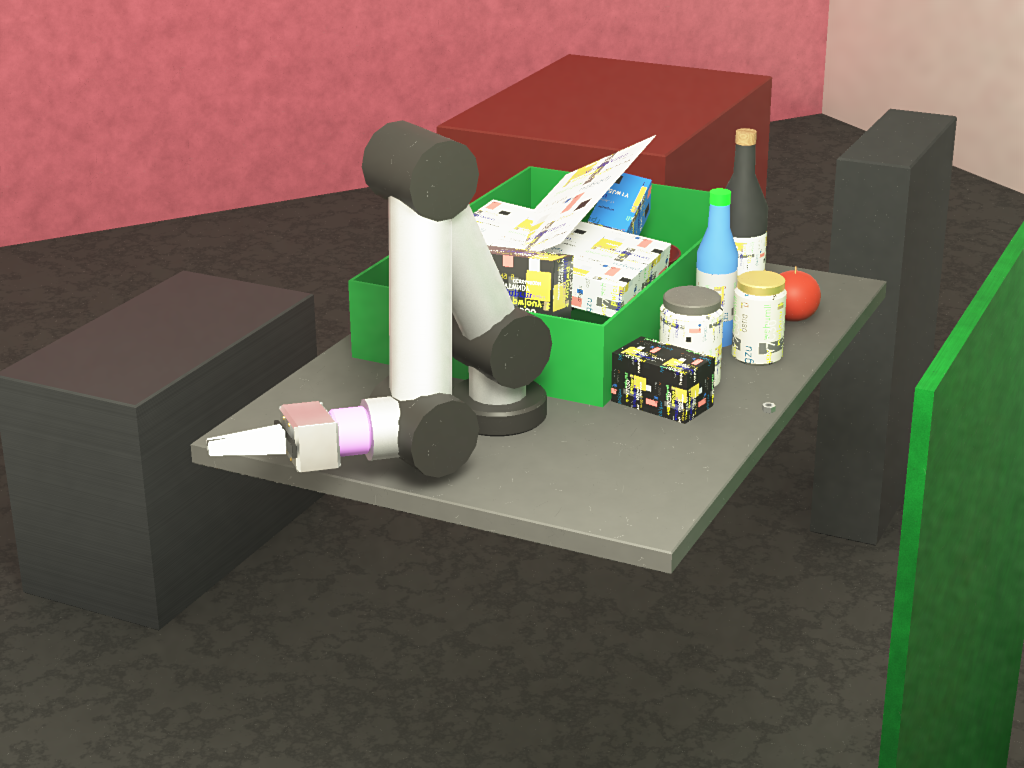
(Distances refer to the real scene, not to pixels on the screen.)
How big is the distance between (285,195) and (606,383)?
3823 mm

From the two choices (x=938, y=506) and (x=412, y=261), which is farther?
(x=412, y=261)

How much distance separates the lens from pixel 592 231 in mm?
2710

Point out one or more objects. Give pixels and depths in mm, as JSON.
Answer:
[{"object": "box", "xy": [663, 379], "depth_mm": 2351}, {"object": "jar", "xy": [759, 318], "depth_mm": 2491}]

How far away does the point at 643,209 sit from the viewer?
9.228 ft

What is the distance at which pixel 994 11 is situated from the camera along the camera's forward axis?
6.03 m

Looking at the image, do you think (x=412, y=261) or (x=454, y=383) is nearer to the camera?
(x=412, y=261)

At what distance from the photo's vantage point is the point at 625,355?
7.806 feet

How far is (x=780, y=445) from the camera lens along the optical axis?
4317 millimetres

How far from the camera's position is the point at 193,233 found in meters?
5.76

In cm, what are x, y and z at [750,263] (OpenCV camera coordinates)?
(35.4, -17.9, 259.8)

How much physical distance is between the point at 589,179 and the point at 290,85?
11.075 feet

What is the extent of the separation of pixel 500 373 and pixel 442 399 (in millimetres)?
161

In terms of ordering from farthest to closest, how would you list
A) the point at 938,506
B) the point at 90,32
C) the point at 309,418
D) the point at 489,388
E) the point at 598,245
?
1. the point at 90,32
2. the point at 598,245
3. the point at 489,388
4. the point at 309,418
5. the point at 938,506

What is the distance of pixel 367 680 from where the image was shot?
11.166 ft

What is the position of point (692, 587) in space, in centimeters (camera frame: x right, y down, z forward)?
(38.2, 43.1, 371.0)

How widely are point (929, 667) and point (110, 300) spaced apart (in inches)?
141.82

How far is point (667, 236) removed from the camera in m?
2.93
